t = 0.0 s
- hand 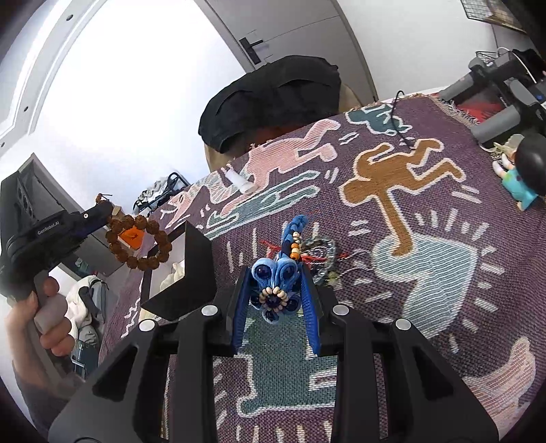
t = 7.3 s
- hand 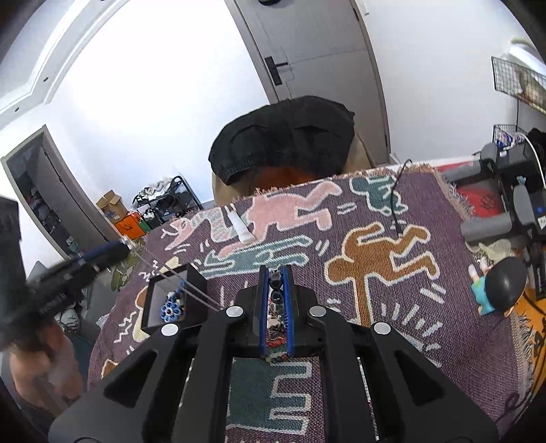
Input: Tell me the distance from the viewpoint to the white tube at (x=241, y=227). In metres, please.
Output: 0.46 m
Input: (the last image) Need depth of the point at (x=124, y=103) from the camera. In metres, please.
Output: 1.36 m
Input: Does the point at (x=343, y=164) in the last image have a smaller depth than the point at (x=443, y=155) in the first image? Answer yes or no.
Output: no
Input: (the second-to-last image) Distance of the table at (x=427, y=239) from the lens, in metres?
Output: 0.17 m
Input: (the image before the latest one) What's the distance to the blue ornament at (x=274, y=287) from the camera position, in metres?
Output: 0.10 m
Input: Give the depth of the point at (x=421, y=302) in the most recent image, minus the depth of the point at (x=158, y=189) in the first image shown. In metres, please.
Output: -1.52 m
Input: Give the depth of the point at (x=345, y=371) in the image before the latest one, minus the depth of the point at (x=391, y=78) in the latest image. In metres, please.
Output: -0.98 m
